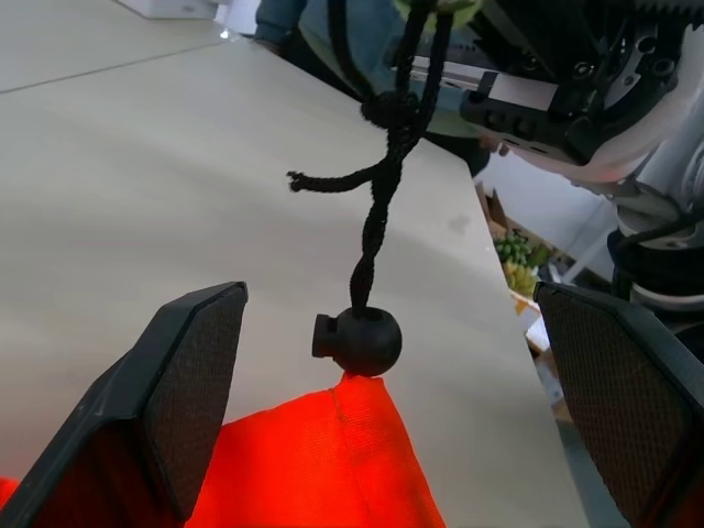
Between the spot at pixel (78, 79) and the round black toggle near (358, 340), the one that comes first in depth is the round black toggle near (358, 340).
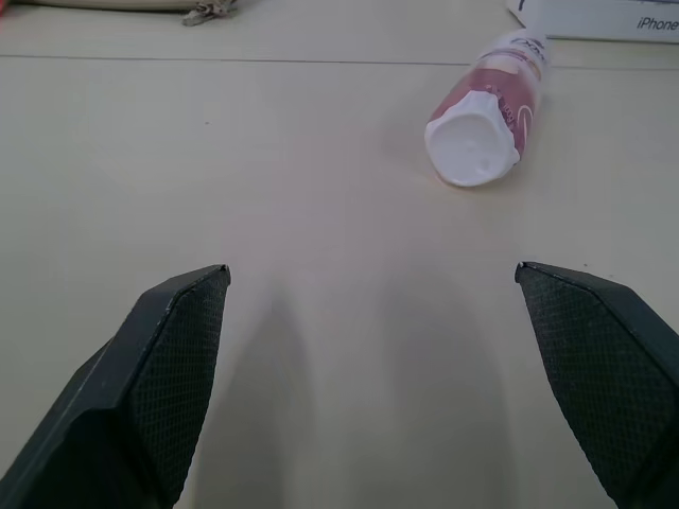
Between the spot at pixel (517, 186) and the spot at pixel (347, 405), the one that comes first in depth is the spot at pixel (347, 405).
